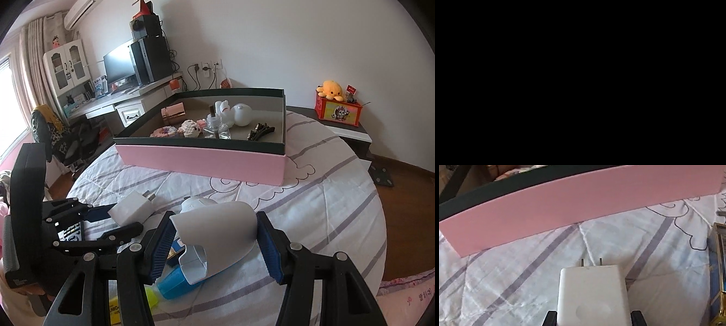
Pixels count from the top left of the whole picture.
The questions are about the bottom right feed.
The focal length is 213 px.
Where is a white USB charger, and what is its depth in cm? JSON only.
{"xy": [592, 300], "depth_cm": 11.1}
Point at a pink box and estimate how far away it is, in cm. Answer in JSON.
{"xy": [582, 208], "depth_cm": 17.2}
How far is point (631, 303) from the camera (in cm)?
12.9
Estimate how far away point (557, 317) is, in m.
0.11
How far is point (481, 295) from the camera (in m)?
0.14
